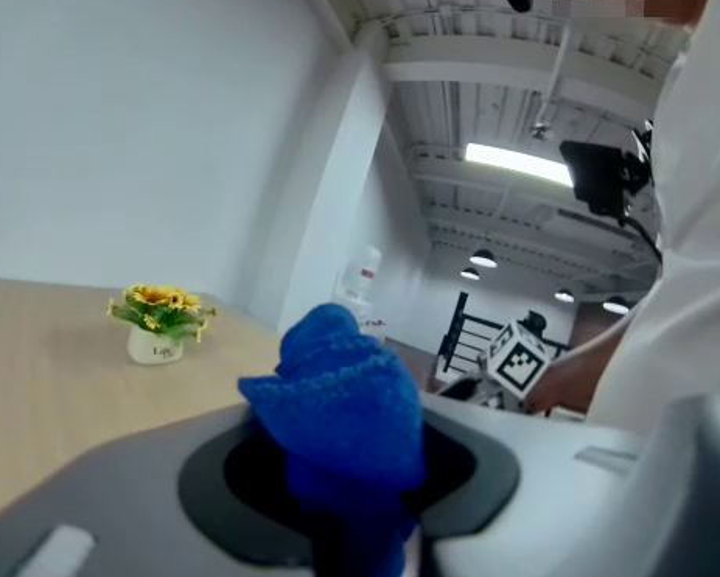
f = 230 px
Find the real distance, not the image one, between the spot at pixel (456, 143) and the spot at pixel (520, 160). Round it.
1.0 metres.
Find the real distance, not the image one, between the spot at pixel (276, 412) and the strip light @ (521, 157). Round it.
2.5 metres.
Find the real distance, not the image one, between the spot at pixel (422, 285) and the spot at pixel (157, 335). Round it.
4.8 metres.
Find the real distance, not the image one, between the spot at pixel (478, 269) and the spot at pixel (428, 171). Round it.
2.5 metres.
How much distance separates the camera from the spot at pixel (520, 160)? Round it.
1.8 metres.
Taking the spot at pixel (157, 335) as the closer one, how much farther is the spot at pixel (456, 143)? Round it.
2.1 metres.
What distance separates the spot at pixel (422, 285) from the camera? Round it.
4.9 metres.
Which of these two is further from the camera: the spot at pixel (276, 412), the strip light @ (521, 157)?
The strip light @ (521, 157).
